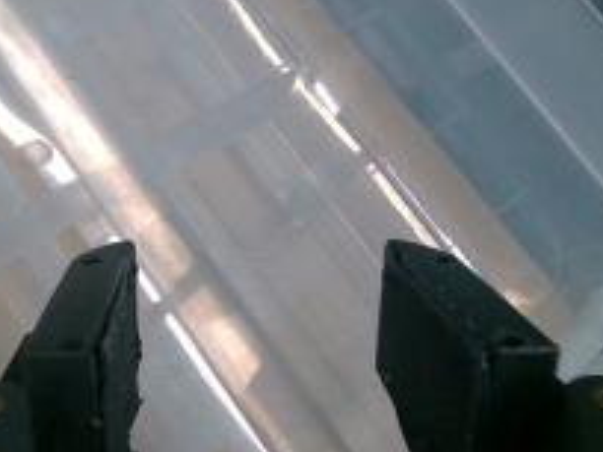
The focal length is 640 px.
- the spot at pixel [39, 131] camera depth: 291 mm.
- front-most of the spot at pixel [240, 63], the spot at pixel [28, 208]: The spot at pixel [28, 208].
- camera depth of the spot at pixel [122, 217]: 291 mm.
- direct distance the spot at pixel [208, 293]–the spot at pixel [28, 208]: 90 mm.
- lens-to-spot at pixel [208, 293] distance: 294 mm.
- depth of the spot at pixel [557, 285]: 378 mm.
- the spot at pixel [503, 140] depth: 403 mm.
- direct distance the spot at pixel [39, 131]–the spot at pixel [122, 217]: 57 mm.
